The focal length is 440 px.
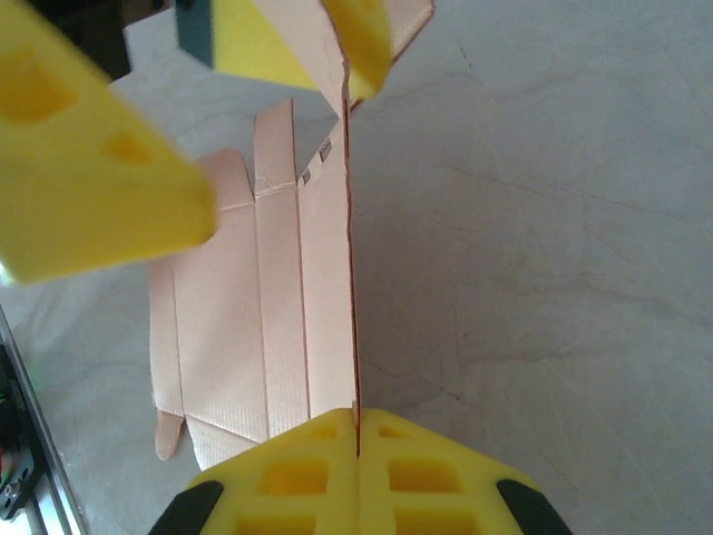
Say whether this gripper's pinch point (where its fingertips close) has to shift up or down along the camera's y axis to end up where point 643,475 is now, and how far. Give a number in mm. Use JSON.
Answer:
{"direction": "down", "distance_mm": 47}

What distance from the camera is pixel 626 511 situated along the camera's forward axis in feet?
0.568

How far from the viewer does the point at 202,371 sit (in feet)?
0.985

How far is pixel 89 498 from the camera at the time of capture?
0.359m

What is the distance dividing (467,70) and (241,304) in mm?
196

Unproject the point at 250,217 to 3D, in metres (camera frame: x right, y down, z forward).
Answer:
(-0.060, -0.030, 0.260)

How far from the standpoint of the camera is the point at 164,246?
0.074m

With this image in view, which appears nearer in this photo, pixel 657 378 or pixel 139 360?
pixel 657 378

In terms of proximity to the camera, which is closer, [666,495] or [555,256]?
[666,495]

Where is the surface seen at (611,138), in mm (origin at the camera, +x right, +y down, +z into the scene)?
(125, -62, 208)

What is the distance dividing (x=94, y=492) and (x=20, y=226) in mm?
391

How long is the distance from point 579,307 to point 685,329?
0.039 m

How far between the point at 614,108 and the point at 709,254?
0.081m

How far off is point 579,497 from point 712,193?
139mm

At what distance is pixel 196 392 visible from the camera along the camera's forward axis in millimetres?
306

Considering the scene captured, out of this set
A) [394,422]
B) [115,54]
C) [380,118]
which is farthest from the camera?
[380,118]

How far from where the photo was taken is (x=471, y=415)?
21.4 centimetres

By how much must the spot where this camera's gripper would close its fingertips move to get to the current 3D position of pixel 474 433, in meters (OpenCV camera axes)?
(0.058, 0.044, 0.118)

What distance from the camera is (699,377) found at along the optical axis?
6.72 inches

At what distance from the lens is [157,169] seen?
2.58 inches

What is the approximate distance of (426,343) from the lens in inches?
9.23

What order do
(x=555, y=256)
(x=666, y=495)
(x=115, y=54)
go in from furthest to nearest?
(x=555, y=256) → (x=666, y=495) → (x=115, y=54)

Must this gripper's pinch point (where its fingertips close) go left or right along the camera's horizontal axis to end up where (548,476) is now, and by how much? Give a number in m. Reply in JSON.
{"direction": "right", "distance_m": 0.085}

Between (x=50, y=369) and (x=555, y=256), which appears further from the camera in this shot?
(x=50, y=369)

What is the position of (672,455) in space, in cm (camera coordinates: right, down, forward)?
(12.6, 7.3, 17.0)

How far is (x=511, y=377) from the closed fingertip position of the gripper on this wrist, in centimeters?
13.8

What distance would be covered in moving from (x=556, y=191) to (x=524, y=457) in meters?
0.128
